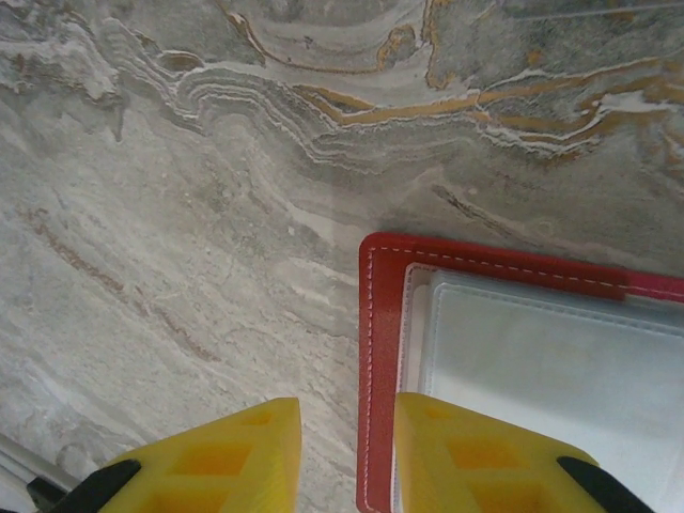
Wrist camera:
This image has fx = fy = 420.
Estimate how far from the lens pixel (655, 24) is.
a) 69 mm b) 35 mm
a
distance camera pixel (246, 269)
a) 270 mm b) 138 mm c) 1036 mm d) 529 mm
b
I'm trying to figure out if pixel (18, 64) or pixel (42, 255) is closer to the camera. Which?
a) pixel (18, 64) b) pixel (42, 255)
a
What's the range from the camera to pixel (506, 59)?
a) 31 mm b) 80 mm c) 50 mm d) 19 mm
b
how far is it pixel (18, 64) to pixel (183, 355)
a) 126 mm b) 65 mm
a
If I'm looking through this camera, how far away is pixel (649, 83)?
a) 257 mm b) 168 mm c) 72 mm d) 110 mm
c
